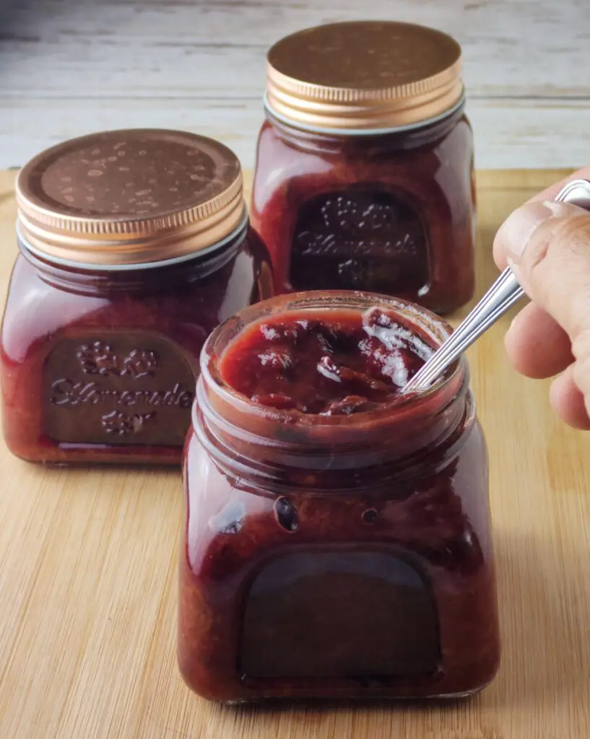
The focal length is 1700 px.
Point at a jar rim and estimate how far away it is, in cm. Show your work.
Location: (333, 302)
Edges: (202, 355), (466, 361)
Size in the image = sqrt((466 - 202)^2 + (361 - 355)^2) = 264 px
Physical size: about 7.0 cm
Distance = focal length * physical size / size in the image = 1700 * 7.0 / 264 = 45.1 cm
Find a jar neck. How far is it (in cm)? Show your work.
Location: (331, 437)
Edges: (195, 433), (472, 420)
Size in the image = sqrt((472 - 195)^2 + (433 - 420)^2) = 277 px
Physical size: about 6.9 cm
Distance = focal length * physical size / size in the image = 1700 * 6.9 / 277 = 42.3 cm
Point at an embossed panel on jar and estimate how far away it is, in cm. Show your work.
Location: (339, 618)
Edges: (243, 620), (435, 617)
Size in the image = sqrt((435 - 243)^2 + (620 - 617)^2) = 192 px
Physical size: about 5.0 cm
Distance = focal length * physical size / size in the image = 1700 * 5.0 / 192 = 44.3 cm
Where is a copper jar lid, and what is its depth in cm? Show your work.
Location: (129, 197)
Edges: (19, 208), (240, 188)
Size in the image = sqrt((240 - 19)^2 + (208 - 188)^2) = 222 px
Physical size: about 6.8 cm
Distance = focal length * physical size / size in the image = 1700 * 6.8 / 222 = 52.1 cm
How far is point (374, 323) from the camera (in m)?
0.468
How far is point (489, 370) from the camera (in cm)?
58.2
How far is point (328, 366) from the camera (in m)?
0.449
